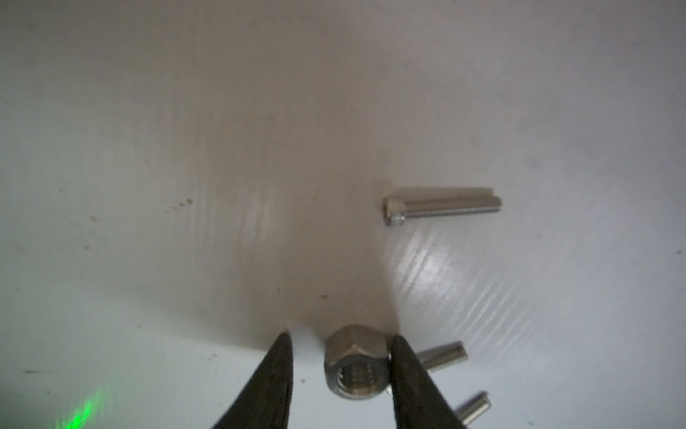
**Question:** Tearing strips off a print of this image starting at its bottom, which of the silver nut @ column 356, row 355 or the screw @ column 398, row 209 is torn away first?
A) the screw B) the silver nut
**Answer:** B) the silver nut

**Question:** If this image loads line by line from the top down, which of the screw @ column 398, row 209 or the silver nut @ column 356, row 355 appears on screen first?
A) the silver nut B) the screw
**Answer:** B) the screw

